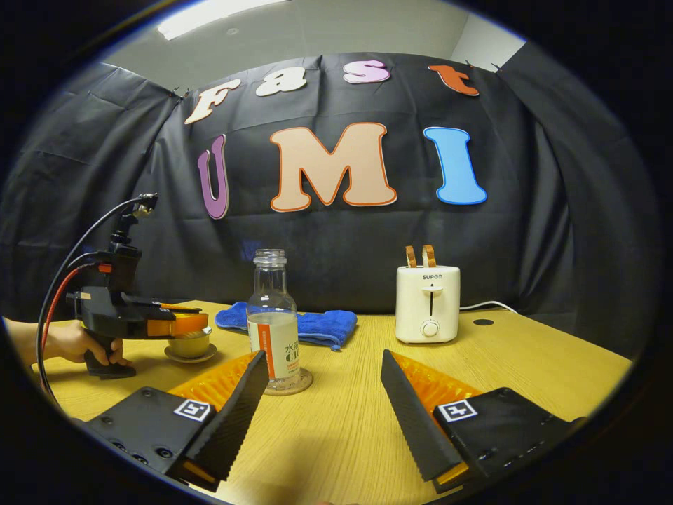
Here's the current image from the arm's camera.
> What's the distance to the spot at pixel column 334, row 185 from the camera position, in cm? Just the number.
66
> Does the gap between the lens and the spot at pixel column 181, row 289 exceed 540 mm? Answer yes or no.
yes
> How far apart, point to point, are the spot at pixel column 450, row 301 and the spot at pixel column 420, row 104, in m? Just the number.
0.76
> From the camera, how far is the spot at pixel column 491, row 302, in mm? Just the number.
594
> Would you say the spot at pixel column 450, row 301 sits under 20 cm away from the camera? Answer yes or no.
no
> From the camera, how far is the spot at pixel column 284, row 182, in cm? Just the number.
69
